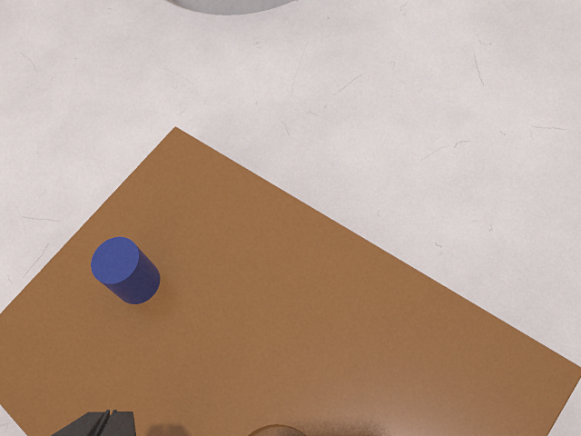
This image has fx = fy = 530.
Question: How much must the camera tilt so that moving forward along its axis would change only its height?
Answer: 28°

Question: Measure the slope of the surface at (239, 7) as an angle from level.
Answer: 81°

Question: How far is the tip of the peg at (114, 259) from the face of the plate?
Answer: 2.5 cm

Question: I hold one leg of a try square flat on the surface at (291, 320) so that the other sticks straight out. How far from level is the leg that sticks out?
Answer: 90°

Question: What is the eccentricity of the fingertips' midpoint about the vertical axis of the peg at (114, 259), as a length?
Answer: 6.8 cm

